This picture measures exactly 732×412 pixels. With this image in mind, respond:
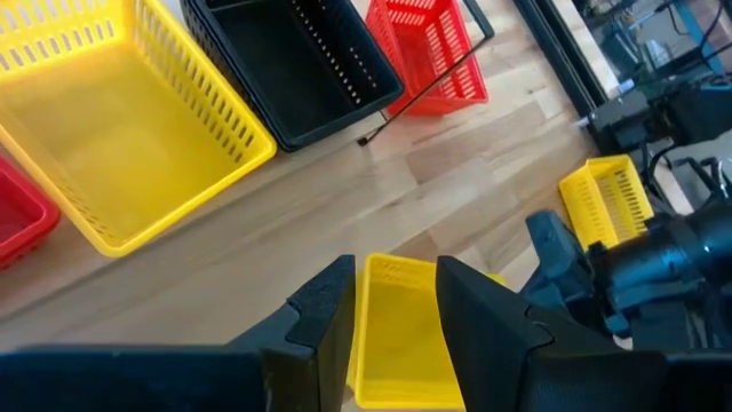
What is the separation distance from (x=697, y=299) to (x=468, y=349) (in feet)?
0.790

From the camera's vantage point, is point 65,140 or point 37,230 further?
point 65,140

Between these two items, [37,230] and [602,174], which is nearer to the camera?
[37,230]

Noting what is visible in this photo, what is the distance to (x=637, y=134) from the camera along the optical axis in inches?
22.21

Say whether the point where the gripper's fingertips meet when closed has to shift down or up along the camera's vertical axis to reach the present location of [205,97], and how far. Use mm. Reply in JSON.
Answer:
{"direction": "up", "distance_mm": 101}

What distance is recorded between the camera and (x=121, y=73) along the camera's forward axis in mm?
276

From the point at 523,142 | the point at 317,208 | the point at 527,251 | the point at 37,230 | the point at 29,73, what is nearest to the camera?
the point at 37,230

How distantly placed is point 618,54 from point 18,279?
312.2 cm

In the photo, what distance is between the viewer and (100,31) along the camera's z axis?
0.261 meters

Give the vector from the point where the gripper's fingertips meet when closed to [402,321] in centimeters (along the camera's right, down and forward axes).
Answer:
(2.2, 8.8, 24.7)

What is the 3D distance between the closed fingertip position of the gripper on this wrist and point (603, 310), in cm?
20.0

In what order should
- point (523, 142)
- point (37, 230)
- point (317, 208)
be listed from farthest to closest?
point (523, 142), point (317, 208), point (37, 230)

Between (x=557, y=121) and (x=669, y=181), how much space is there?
7.75 inches

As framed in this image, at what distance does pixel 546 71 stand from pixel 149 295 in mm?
631

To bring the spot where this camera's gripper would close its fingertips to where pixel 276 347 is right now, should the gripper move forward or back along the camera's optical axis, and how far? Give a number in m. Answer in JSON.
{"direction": "back", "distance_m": 0.053}

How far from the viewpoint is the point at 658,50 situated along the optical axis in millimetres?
2381

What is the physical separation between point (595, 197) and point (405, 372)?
332 millimetres

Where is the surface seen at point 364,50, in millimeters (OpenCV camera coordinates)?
(-3, -128, 298)

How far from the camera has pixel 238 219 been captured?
31.4 cm

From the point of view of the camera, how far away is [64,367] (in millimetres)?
33

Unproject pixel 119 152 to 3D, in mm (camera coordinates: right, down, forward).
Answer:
(-179, -41, 264)

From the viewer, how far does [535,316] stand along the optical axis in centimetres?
6.9

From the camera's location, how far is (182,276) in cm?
28.3

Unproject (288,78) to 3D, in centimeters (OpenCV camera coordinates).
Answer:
(-6.9, -11.3, 31.8)

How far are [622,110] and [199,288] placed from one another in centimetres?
64.6

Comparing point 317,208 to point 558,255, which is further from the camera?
point 317,208

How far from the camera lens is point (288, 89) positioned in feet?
1.037
